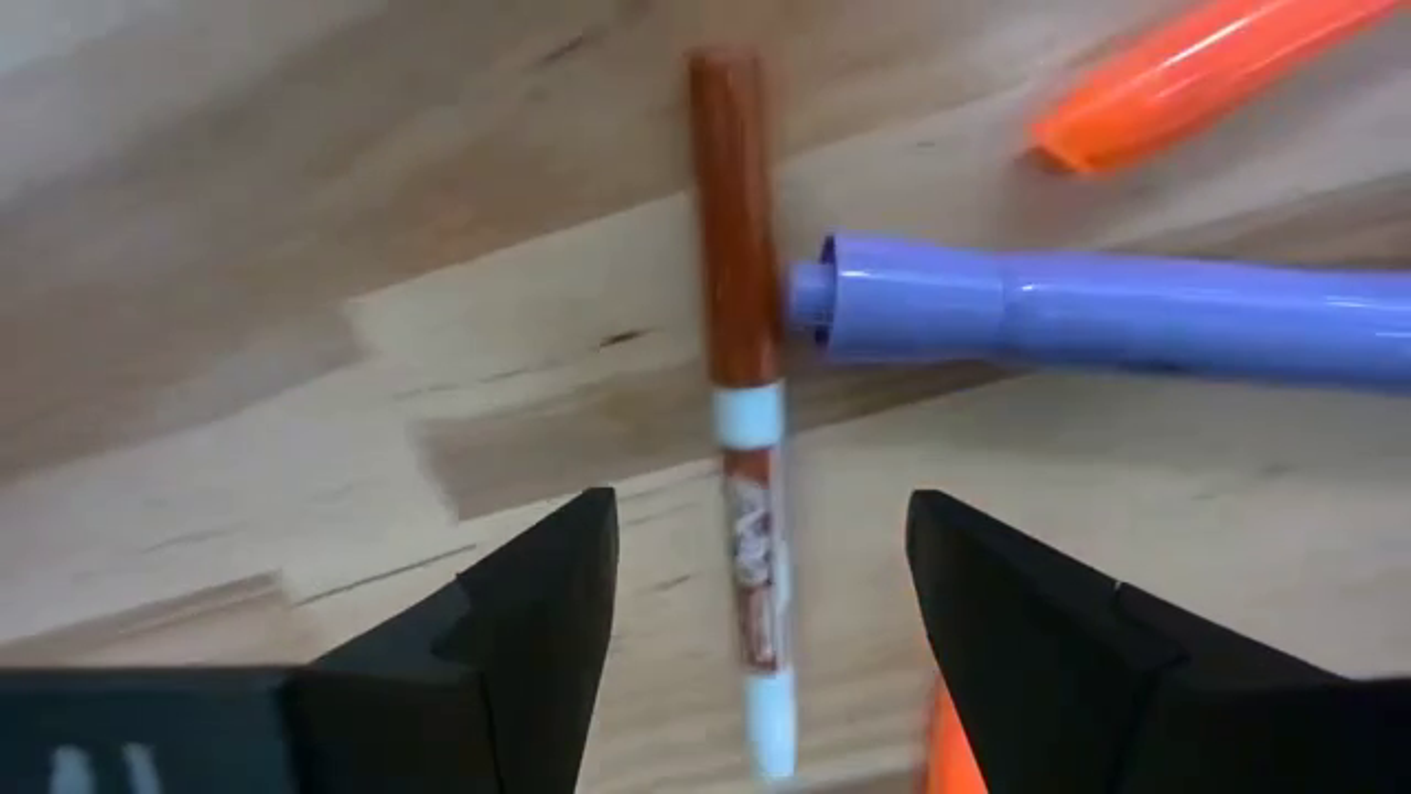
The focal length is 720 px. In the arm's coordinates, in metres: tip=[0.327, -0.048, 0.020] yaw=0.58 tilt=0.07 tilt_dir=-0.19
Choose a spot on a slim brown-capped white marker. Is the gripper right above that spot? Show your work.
Slim brown-capped white marker: pixel (741, 508)
Going straight down, the gripper lands at: (767, 489)
Gap right in the image ≈ -0.004 m
Gap up in the image ≈ -0.004 m
Image right, in the arm's axes = (cos(yaw), sin(yaw)) = (cos(0.58), sin(0.58)) = (0.836, 0.548)
Image up, in the arm's axes = (-sin(yaw), cos(yaw)) = (-0.548, 0.836)
Move = gap right · image right + gap up · image up = -0.004 · (0.836, 0.548) + (-0.004) · (-0.548, 0.836) = (-0.001, -0.006) m
Goal = tip + move = (0.327, -0.048) + (-0.001, -0.006) = (0.326, -0.054) m
Length of the move = √((-0.001)² + (-0.006)²) = 0.006 m
Lined up (within 0.02 m)? 0.006 < 0.02, so yes
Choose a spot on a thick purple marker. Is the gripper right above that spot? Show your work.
Thick purple marker: pixel (1103, 316)
Going straight down, the gripper lands at: (767, 489)
Gap right in the image ≈ 0.046 m
Gap up in the image ≈ 0.032 m
Image right, in the arm's axes = (cos(yaw), sin(yaw)) = (cos(0.58), sin(0.58)) = (0.836, 0.548)
Image up, in the arm's axes = (-sin(yaw), cos(yaw)) = (-0.548, 0.836)
Move = gap right · image right + gap up · image up = 0.046 · (0.836, 0.548) + 0.032 · (-0.548, 0.836) = (0.021, 0.052) m
Goal = tip + move = (0.327, -0.048) + (0.021, 0.052) = (0.348, 0.004) m
Length of the move = √(0.021² + 0.052²) = 0.056 m
Lined up (within 0.02 m)? 0.056 ≥ 0.02, so no
